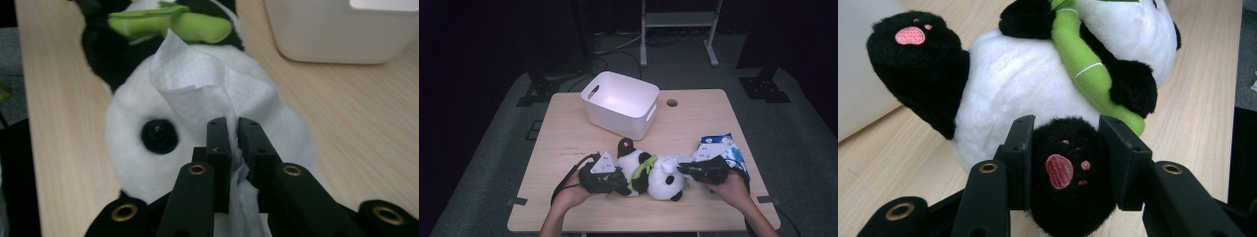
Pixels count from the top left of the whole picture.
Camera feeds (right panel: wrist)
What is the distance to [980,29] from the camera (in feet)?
1.00

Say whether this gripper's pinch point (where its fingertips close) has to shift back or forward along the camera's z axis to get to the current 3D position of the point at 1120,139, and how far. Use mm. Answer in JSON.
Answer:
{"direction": "back", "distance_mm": 35}

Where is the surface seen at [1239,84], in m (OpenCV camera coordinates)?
(0.854, -0.152, 0.946)

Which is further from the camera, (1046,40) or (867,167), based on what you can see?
(867,167)

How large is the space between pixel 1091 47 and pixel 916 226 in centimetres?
13.6

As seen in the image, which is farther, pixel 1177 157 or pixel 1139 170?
pixel 1177 157

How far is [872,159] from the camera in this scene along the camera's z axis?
0.729 feet

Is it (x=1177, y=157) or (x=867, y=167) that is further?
(x=867, y=167)

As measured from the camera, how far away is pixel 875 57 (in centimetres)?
11.3

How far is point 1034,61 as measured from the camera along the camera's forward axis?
0.14 m

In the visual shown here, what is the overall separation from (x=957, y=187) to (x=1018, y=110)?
123mm

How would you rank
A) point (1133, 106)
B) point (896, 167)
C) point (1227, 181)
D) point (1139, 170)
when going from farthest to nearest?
point (896, 167), point (1227, 181), point (1133, 106), point (1139, 170)

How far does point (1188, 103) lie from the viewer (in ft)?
0.71

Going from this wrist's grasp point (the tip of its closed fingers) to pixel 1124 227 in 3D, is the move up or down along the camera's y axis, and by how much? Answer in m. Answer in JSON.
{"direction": "down", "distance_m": 0.080}

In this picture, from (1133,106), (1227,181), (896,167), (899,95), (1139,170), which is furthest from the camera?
(896,167)

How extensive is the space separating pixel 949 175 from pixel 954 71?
0.381ft

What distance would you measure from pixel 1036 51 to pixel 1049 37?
0.050ft

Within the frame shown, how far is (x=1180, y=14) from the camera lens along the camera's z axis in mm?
280

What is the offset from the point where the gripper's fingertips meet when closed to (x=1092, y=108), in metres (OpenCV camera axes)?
(0.017, -0.014, 0.014)

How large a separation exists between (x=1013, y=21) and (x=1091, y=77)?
0.224ft

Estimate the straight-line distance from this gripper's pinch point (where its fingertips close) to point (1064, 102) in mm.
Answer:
28

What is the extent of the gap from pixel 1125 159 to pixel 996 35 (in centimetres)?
11.9

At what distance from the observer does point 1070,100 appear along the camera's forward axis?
0.14 metres

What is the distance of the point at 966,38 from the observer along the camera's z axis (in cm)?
29.8

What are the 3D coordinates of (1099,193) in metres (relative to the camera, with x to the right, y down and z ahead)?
(0.020, 0.029, 0.083)

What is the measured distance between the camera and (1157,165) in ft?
0.23

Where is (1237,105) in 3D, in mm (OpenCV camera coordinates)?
(805, -57, 901)
